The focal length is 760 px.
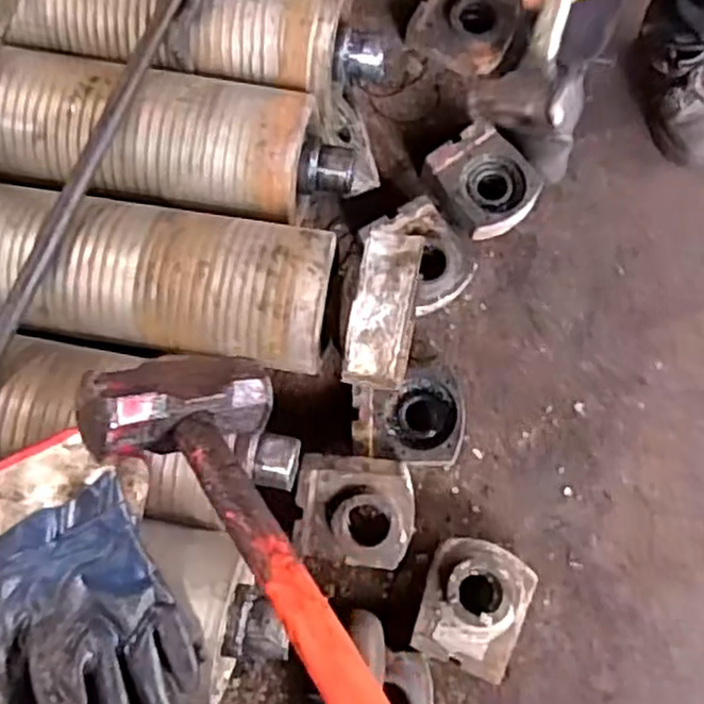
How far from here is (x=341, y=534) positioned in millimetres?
1170

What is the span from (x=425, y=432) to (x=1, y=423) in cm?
67.8

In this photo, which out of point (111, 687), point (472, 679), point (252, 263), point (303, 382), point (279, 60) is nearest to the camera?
point (111, 687)

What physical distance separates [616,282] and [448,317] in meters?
0.31

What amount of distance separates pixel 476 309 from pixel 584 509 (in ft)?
1.24

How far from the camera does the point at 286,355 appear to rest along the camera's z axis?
777mm

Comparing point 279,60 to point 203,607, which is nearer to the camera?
point 203,607

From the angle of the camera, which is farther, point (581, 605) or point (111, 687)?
point (581, 605)

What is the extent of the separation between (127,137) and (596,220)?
0.89 metres

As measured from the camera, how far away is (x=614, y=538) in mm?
1270

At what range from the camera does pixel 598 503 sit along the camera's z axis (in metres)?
1.28

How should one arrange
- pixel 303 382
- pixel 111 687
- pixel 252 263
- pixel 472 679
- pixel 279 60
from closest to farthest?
pixel 111 687, pixel 252 263, pixel 279 60, pixel 472 679, pixel 303 382

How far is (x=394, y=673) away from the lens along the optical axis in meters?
1.12

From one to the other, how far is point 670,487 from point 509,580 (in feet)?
1.09

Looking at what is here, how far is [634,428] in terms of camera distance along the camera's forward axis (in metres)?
1.29

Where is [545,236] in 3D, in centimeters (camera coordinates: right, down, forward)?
(35.1, -21.0, 137.6)

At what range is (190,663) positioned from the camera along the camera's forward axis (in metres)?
0.66

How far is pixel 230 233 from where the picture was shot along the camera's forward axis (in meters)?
0.78

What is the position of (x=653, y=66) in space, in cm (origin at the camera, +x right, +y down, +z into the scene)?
(54.8, -51.9, 136.5)

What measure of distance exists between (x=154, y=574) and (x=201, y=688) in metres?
0.11

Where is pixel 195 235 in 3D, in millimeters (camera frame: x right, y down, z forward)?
(-158, -118, 772)

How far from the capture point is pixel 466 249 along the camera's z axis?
51.58 inches

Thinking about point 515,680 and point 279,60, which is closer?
point 279,60
